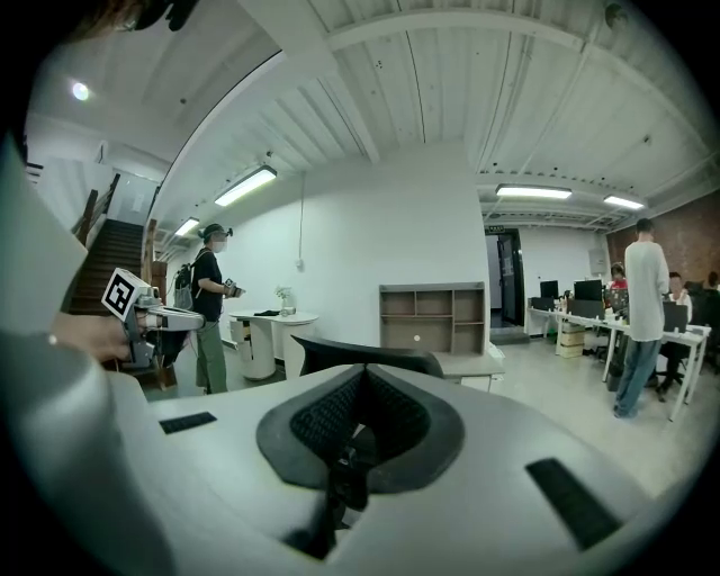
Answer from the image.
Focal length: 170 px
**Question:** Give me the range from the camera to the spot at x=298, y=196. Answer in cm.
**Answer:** Around 211.8 centimeters

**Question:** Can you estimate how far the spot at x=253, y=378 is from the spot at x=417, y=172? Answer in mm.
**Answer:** Around 2966 millimeters

